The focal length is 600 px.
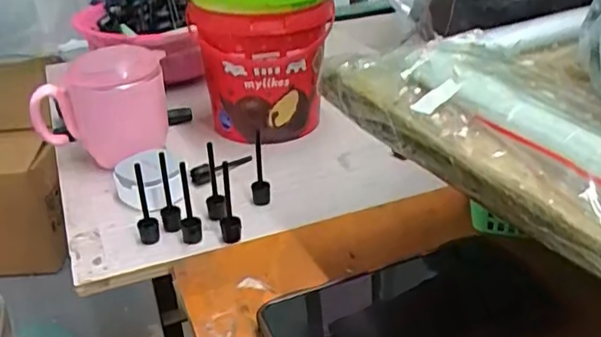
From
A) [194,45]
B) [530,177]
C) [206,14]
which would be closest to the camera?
[530,177]

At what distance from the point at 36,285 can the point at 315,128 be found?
1.16m

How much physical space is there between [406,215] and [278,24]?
195 mm

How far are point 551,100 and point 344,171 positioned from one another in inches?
10.78

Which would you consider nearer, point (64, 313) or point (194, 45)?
point (194, 45)

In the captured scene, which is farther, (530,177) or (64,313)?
(64,313)

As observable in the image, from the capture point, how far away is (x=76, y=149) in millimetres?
547

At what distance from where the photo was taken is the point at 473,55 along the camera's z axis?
319 mm

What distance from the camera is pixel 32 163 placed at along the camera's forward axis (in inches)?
54.29

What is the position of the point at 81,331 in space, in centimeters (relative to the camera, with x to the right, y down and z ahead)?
(-52.5, 39.1, 143.4)

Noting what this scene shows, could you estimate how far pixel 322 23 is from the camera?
54.9 cm

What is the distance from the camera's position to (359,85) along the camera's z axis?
33.4cm

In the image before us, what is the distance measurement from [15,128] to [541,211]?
149.5 cm

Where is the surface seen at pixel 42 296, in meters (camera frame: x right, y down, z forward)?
(-0.619, 0.308, 1.438)

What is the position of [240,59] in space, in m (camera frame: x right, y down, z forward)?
(-0.052, -0.095, 0.521)

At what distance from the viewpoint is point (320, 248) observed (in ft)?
1.33

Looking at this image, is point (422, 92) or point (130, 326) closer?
point (422, 92)

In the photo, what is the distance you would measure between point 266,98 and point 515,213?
345mm

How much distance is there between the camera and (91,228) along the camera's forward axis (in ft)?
1.49

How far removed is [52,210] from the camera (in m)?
1.50

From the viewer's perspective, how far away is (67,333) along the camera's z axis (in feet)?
4.70

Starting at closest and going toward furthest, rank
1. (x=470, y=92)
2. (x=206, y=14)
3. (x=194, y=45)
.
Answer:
1. (x=470, y=92)
2. (x=206, y=14)
3. (x=194, y=45)

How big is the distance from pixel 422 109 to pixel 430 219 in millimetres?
164
